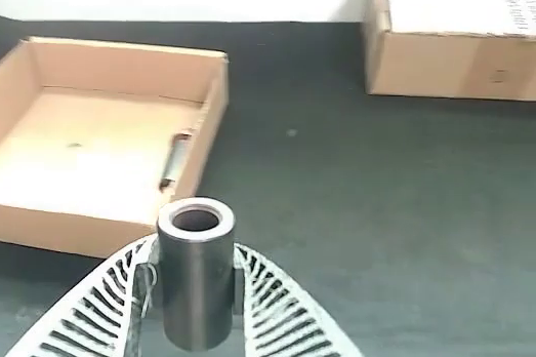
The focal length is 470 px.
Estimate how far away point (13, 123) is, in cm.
35.3
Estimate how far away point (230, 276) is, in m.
0.118
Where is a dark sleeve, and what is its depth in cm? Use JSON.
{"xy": [195, 290], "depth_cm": 11.4}
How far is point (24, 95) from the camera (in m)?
0.361
